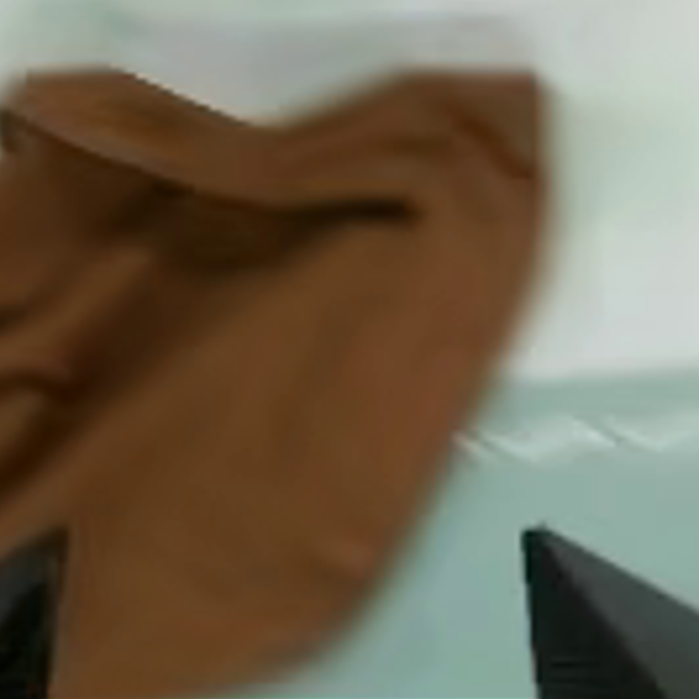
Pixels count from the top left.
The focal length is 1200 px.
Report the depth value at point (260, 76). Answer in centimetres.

35.7

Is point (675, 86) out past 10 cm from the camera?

Yes

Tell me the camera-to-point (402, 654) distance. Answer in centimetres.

38.5

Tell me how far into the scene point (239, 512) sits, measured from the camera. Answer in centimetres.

38.2

